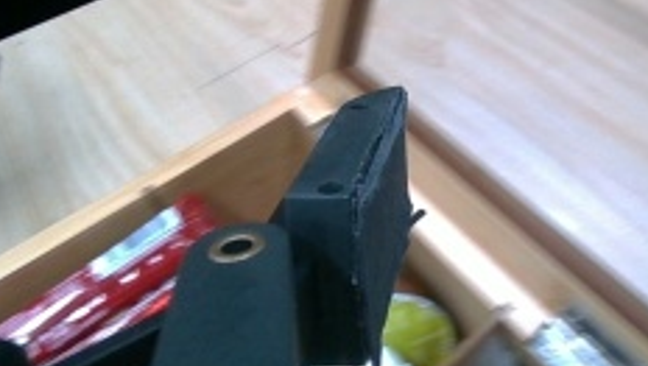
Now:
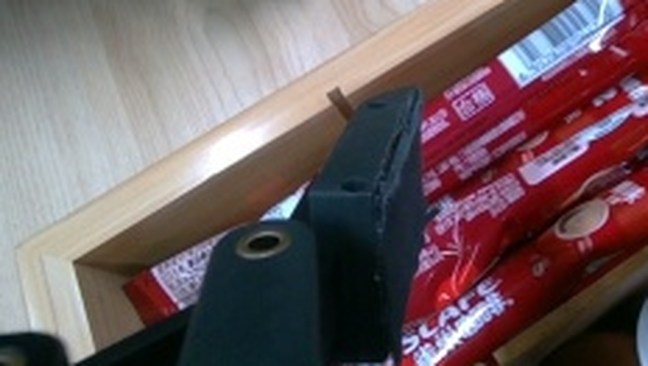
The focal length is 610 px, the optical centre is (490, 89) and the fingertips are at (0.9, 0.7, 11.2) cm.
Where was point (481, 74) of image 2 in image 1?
[76, 274]
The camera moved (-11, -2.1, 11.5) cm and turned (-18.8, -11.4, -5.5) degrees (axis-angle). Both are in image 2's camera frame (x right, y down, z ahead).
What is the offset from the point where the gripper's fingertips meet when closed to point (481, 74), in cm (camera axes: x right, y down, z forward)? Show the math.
In image 1: (76, 274)
Lens distortion: small
Corrected for the turn = (76, 274) rotated by (18.8, 11.4, 5.5) degrees = (239, 31)
Parallax in x = 239 - 481 = -242 px
Pixels from centre = 239 - 490 = -251 px
Depth = (focal length * move right - pixels from centre * move ahead) / parallax = (610 * (-11) - (-251) * 11.5) / (-242) = (-6710 - (-2886.5)) / (-242) = -3823.5 / (-242) = 15.8 cm
Right of the camera = (x - centre x) * depth / focal length = (481 - 490) * 15.8 / 610 = -0.2 cm
Down from the camera = (y - centre y) * depth / focal length = (74 - 89) * 15.8 / 610 = -0.4 cm
From the fingertips = (right, down, depth) - fingertips = (-0.2, -0.4, 15.8) - (0.9, 0.7, 11.2) = (-1.1, -1.1, 4.6) cm
If I closed now, would that point be between the fingertips? no
